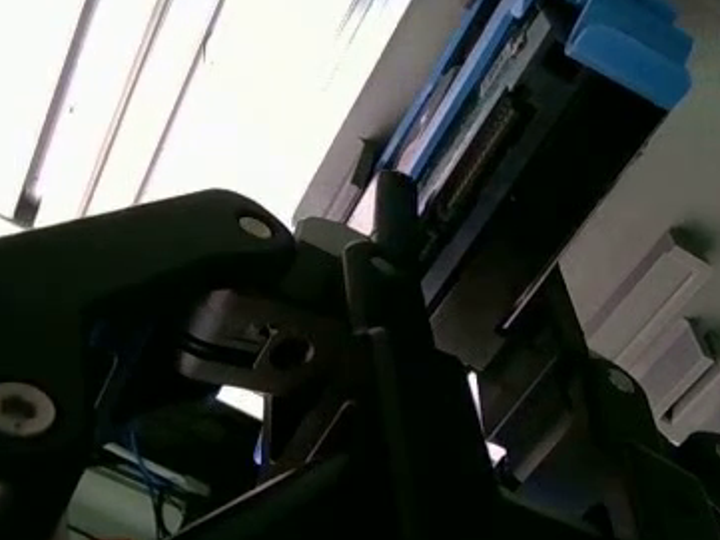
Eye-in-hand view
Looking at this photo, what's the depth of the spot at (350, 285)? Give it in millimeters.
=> Somewhere near 117 millimeters.
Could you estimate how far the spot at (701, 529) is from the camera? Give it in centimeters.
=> Approximately 9 centimeters.
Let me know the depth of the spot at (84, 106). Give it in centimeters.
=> 29 centimeters, roughly.
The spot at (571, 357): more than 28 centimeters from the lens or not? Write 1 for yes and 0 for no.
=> 0
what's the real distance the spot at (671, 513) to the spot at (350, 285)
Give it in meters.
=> Estimated: 0.05 meters.
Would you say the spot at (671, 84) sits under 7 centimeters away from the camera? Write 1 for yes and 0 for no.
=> 0
